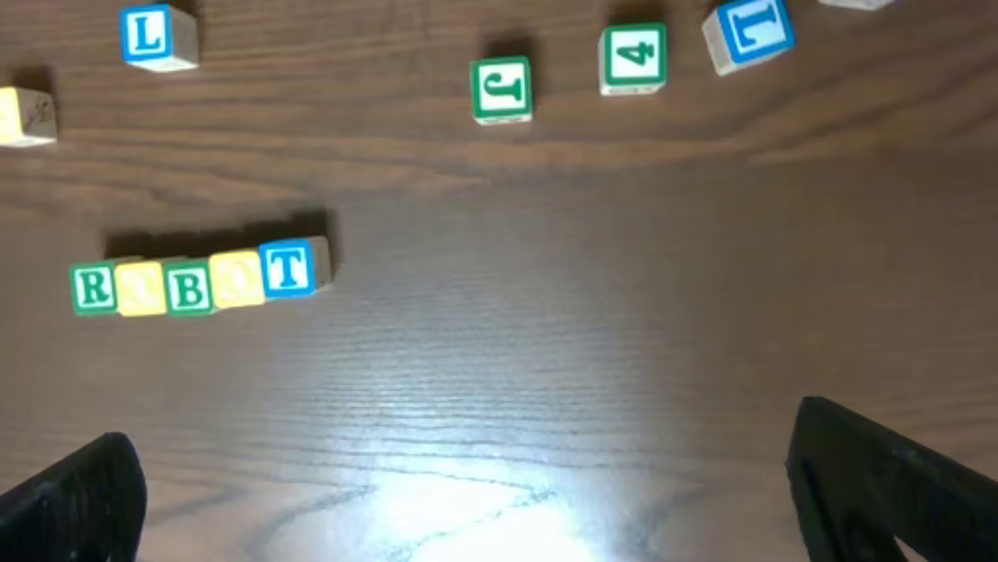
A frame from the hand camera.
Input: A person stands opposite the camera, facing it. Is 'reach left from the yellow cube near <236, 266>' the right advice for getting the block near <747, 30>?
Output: yes
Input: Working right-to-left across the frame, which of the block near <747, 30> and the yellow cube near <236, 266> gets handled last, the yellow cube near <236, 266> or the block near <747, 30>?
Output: the yellow cube
